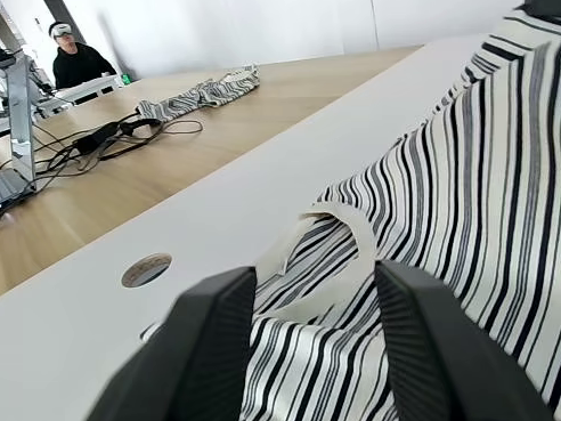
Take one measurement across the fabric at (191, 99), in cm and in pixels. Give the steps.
Physical size ≈ 31.1 cm
Edge pixels: (141, 116), (258, 77)
Size in the image = √((258 - 141)² + (116 - 77)²) = 123 px
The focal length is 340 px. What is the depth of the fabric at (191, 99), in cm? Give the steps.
Distance from the camera = focal length · physical size / size in the image = 340 · 31.1 / 123 = 86.0 cm
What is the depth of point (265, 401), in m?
0.179
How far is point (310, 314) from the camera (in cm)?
21.8
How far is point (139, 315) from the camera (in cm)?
28.5
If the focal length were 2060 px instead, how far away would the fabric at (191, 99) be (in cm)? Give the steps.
Distance from the camera = focal length · physical size / size in the image = 2060 · 31.1 / 123 = 520.9 cm
